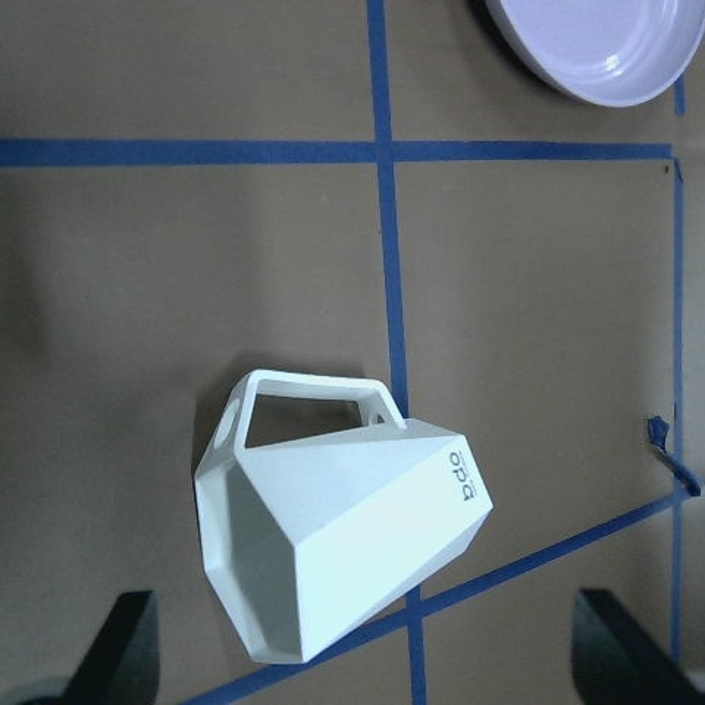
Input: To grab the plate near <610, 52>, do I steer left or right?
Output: right
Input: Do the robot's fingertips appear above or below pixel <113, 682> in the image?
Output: above
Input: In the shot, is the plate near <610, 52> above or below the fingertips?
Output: above
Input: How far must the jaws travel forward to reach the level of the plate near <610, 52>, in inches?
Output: 9.9
